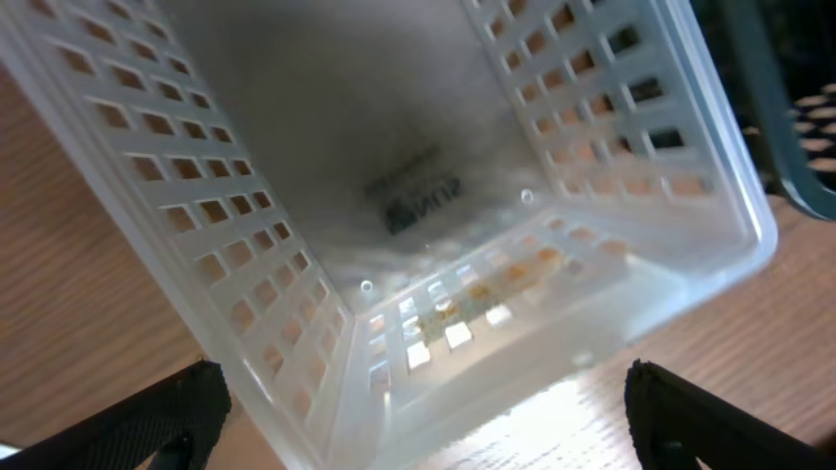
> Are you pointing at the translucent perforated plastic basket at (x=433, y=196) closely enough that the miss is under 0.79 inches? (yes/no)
Yes.
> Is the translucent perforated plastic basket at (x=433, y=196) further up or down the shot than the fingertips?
Up.
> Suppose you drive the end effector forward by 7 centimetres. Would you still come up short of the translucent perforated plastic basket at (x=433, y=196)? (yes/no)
Yes.
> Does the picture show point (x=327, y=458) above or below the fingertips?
Below.
